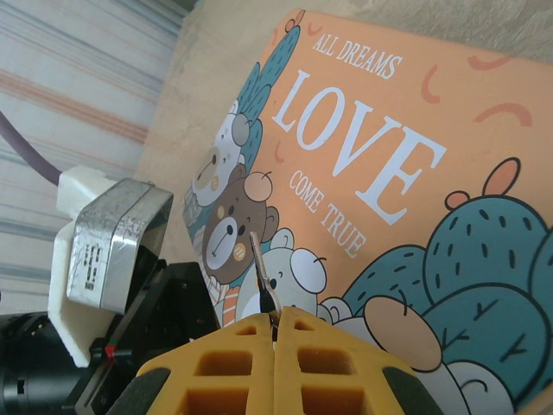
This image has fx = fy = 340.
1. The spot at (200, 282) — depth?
18.6 cm
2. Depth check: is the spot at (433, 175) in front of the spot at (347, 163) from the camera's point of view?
yes
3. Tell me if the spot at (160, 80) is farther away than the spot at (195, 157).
yes
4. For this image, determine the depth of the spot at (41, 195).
58.7 cm
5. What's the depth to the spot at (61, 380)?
15.0 cm
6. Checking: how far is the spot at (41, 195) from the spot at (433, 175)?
67.2 cm
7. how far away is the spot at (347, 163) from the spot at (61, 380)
15.5 cm
